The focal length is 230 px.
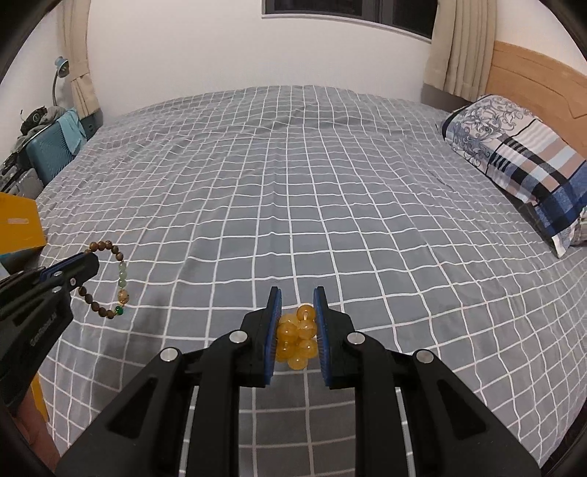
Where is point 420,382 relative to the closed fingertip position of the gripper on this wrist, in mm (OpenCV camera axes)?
(34, 5, -80)

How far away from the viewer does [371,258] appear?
11.15 inches

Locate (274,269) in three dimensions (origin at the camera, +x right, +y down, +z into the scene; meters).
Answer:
(-0.031, 0.036, 0.270)

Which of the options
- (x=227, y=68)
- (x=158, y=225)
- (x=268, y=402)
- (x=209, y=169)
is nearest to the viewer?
(x=268, y=402)

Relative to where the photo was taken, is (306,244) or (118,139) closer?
(306,244)

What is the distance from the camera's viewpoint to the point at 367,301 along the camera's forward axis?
0.779 feet

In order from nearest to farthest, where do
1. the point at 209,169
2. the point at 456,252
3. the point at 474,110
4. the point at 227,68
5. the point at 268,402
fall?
the point at 268,402, the point at 456,252, the point at 209,169, the point at 474,110, the point at 227,68

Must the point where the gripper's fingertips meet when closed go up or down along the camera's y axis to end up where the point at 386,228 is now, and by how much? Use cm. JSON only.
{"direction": "up", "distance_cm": 5.3}

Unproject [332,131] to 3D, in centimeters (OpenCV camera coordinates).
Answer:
(10.0, -32.9, 63.6)

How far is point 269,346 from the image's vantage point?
7.3 cm

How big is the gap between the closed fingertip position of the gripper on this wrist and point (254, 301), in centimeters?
12.4

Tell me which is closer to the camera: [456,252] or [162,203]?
[456,252]

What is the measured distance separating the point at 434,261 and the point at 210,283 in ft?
0.962

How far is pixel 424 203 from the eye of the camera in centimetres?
38.1

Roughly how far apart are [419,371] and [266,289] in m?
0.210

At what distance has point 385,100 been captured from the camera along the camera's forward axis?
825 millimetres

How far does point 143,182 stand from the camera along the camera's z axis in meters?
0.436

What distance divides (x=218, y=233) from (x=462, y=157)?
2.533 ft

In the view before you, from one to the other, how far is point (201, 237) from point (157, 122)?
759mm

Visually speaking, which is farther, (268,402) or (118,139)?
(118,139)

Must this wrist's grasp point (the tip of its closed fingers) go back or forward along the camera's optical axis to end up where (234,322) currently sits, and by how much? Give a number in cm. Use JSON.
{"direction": "forward", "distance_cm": 8.9}

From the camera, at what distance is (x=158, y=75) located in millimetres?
709

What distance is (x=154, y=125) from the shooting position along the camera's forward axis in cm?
68.1

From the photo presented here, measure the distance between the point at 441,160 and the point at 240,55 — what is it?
90.4 cm

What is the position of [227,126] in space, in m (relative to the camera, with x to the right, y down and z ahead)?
(-0.240, -0.372, 0.654)

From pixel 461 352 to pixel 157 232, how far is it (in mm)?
455

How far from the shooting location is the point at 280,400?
0.165 m
